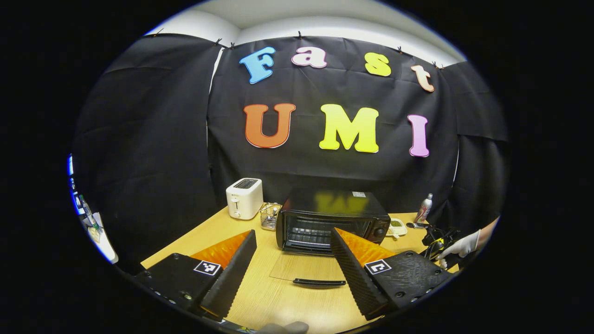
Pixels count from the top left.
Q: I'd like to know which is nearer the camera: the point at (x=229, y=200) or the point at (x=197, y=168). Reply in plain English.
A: The point at (x=229, y=200) is nearer the lens.
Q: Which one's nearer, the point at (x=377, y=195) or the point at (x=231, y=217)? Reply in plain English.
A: The nearer one is the point at (x=231, y=217).
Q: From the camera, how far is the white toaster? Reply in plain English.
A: About 56.0 cm.
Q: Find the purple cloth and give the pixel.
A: I can't see the purple cloth here.
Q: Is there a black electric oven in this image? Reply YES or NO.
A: YES
